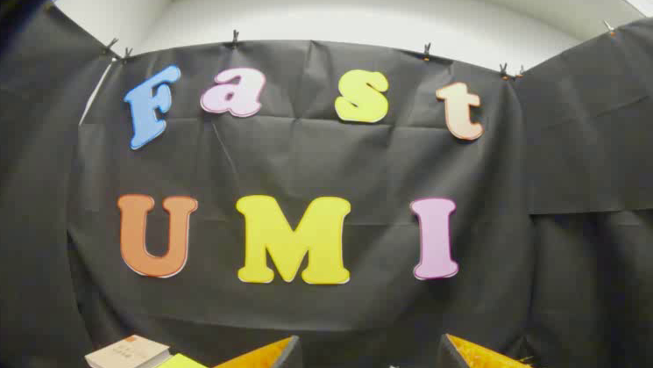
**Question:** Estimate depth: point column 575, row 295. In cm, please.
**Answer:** approx. 64.0 centimetres

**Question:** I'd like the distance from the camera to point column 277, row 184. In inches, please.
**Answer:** approx. 35.9 inches

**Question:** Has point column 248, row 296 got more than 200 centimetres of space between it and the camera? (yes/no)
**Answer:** no

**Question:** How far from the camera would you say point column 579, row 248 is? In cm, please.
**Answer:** approx. 68.2 centimetres

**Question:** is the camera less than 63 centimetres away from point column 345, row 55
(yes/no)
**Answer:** no

